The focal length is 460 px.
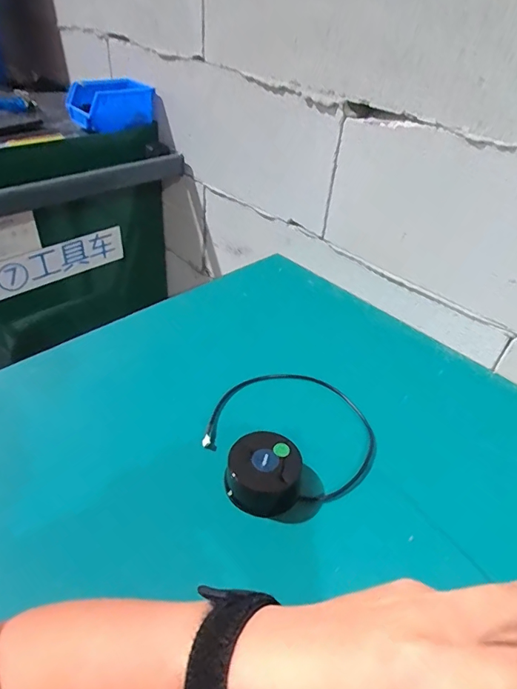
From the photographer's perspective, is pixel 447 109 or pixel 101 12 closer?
pixel 447 109

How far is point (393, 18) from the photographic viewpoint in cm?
50.8

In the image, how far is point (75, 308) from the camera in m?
1.221

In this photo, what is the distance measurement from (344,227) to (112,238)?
0.482m

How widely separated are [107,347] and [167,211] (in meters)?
0.445

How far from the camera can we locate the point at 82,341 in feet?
1.911

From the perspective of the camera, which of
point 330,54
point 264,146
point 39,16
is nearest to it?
point 330,54

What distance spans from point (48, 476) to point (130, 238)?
60.6 centimetres

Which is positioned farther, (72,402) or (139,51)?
(139,51)

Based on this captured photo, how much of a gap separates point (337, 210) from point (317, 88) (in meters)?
0.162

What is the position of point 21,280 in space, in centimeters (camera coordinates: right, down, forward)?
(-42.5, -11.5, 81.7)

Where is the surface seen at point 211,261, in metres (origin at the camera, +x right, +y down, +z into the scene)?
(-0.098, -0.174, 0.948)

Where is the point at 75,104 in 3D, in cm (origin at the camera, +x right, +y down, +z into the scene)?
(-31.4, -41.3, 78.3)

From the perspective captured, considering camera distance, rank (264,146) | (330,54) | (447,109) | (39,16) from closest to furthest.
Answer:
(447,109)
(330,54)
(264,146)
(39,16)

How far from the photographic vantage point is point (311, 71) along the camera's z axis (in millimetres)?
605

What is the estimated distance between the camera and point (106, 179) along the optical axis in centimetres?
80.6

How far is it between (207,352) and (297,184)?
0.971 ft

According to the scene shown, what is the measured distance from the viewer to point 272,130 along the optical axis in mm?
689

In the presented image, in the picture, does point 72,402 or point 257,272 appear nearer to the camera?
point 72,402

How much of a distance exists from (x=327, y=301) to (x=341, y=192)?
0.522ft

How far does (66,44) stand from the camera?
3.010ft

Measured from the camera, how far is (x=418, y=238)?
0.602 meters

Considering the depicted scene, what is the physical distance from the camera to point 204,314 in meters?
0.683
